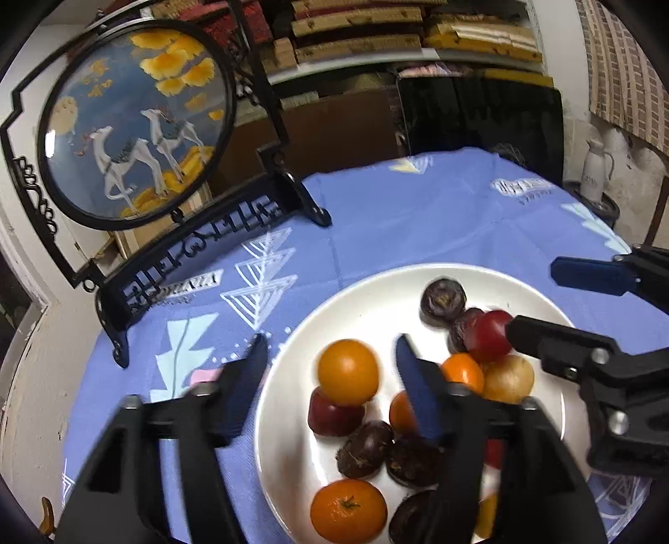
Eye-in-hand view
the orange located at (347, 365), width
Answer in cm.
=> 3.1 centimeters
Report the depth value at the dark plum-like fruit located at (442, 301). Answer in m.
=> 0.198 meters
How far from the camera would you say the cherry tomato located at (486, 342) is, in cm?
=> 13.6 centimeters
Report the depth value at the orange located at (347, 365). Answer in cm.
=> 12.0 centimeters
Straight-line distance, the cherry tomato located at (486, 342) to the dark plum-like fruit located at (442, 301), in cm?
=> 6.6 centimeters
